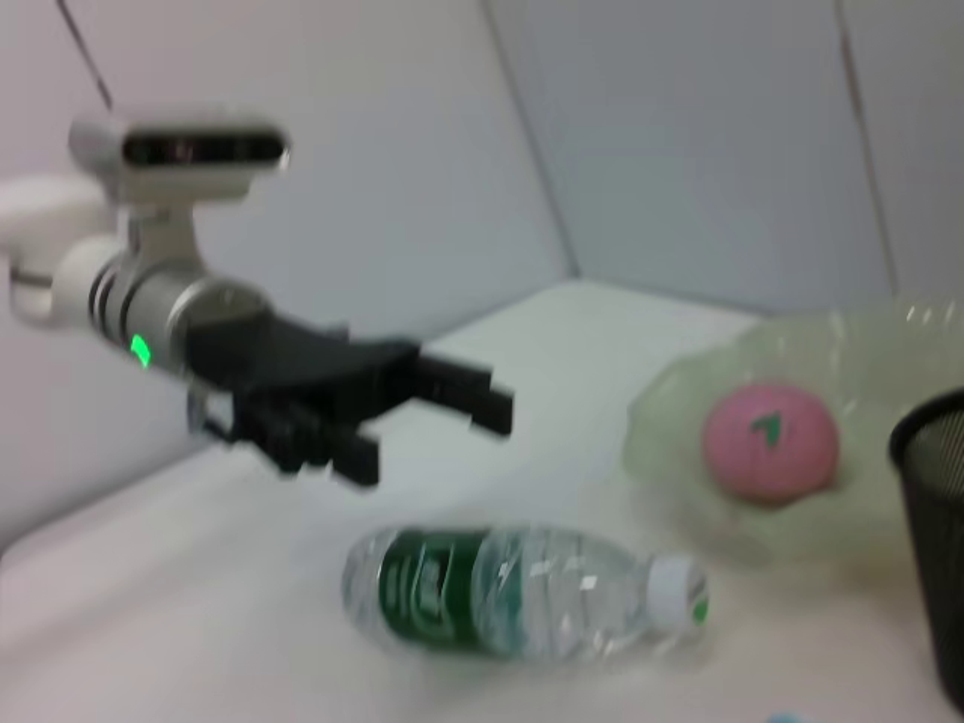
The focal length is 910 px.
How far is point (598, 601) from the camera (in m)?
0.398
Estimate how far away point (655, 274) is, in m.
0.814
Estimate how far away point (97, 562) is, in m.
0.687
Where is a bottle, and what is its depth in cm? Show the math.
Position in the image: (521, 588)
Opposite edges: (342, 594), (707, 594)
Size in pixels = 707 - 342 = 365 px
Physical size ≈ 17.8 cm
Distance from the camera = focal length × physical size / size in pixels = 910 × 17.8 / 365 = 44.4 cm
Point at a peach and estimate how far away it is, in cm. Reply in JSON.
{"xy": [768, 436], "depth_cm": 45.3}
